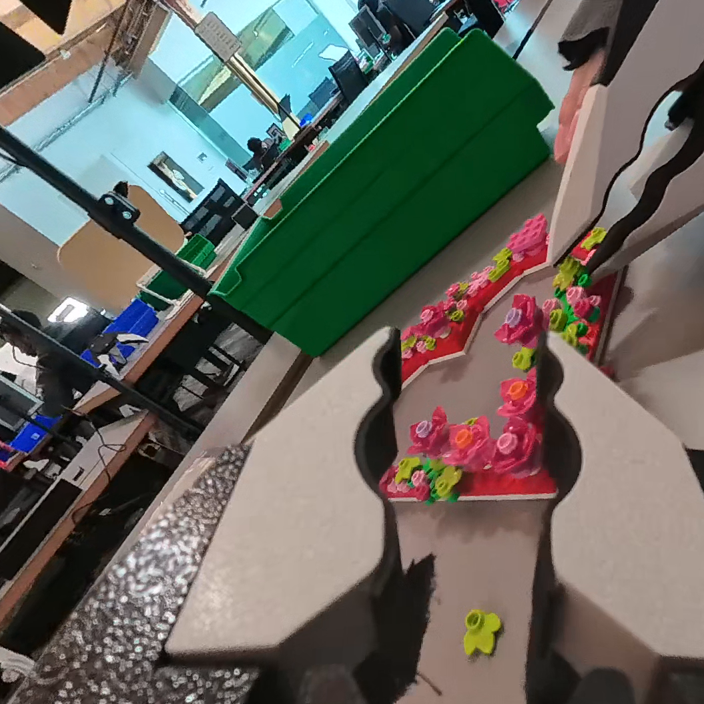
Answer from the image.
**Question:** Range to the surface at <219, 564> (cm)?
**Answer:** 7.6 cm.

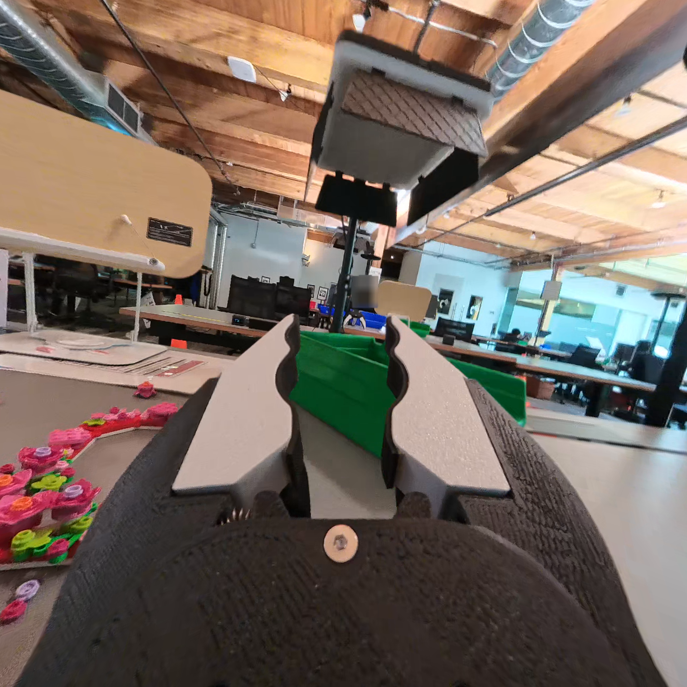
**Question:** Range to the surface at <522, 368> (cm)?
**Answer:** 189.1 cm.

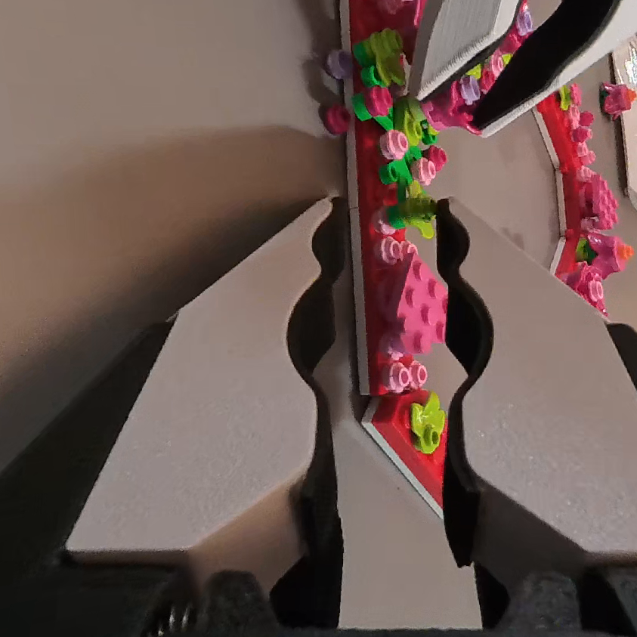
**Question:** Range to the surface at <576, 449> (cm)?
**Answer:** 7.3 cm.

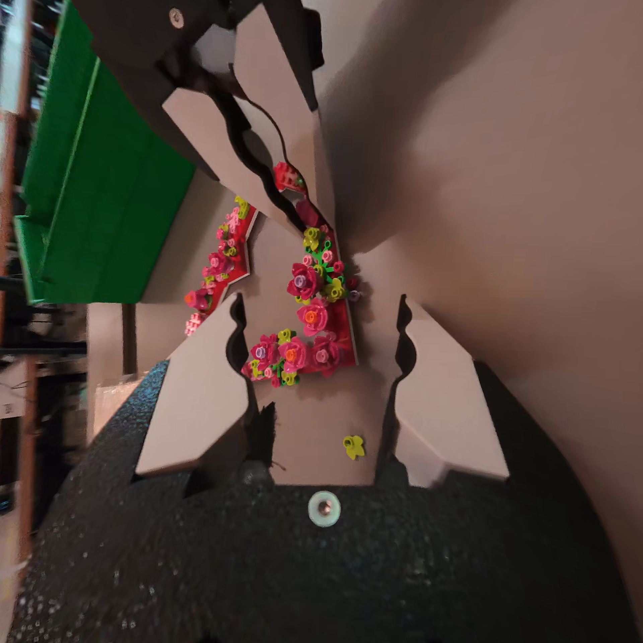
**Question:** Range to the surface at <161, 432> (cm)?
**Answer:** 6.7 cm.

